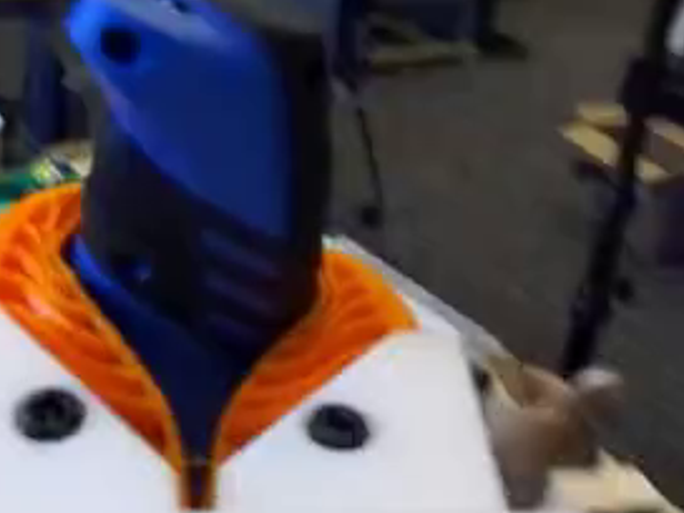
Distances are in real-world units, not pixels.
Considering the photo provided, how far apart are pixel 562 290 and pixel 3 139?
1784mm

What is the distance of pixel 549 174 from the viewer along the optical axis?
3229 millimetres

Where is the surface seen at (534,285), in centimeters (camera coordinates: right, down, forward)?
(48.8, 6.9, 255.1)

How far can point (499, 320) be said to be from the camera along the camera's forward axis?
237.2cm

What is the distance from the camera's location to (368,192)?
2839 mm

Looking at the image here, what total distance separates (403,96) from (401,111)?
172 mm

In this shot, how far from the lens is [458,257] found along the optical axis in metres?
2.624

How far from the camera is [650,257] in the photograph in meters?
2.824

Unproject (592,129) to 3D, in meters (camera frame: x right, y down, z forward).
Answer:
(0.790, -0.417, 3.137)

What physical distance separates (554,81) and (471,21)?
43.7 cm

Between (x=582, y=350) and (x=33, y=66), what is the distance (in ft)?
4.883

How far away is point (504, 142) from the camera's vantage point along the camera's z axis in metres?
3.452

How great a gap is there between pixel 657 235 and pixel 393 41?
1686 mm

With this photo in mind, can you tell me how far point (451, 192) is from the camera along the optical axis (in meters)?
2.983

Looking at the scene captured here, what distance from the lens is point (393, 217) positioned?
2774 mm

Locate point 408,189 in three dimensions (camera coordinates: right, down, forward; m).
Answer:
(0.201, -0.211, 2.953)

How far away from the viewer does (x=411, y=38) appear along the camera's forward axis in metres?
4.103
